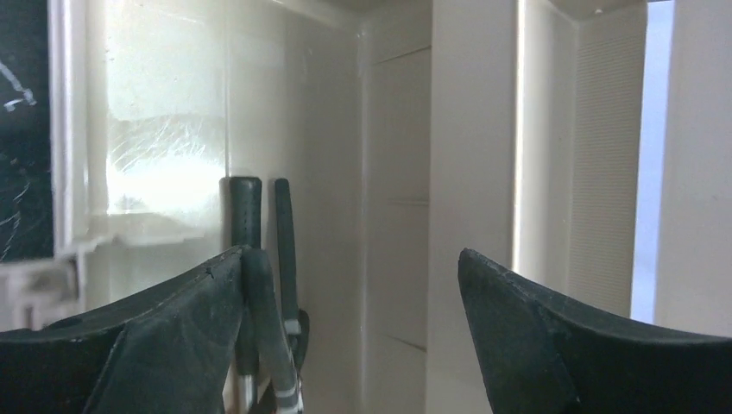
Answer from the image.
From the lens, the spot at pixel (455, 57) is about 7 inches away.
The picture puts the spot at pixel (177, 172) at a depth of 9 inches.
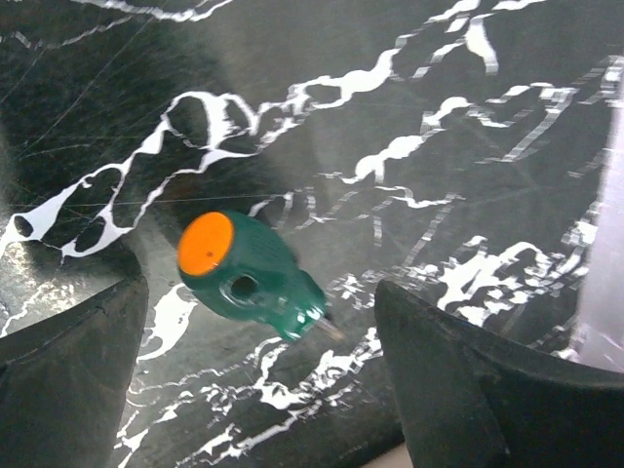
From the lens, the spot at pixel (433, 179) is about 7 inches away.
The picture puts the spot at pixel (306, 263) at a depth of 7 inches.
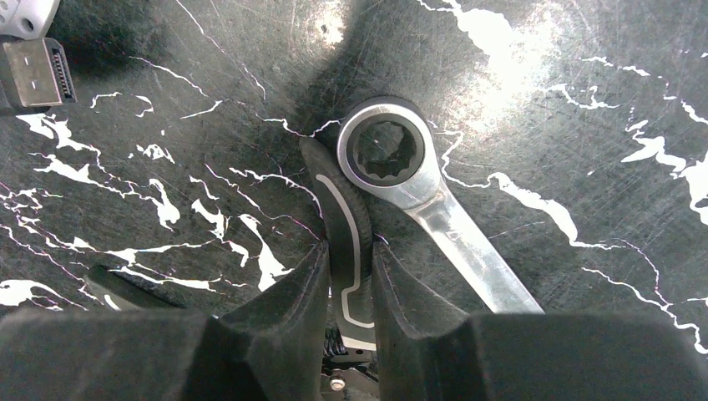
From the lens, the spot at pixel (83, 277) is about 7 inches away.
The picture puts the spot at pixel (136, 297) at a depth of 7 inches.
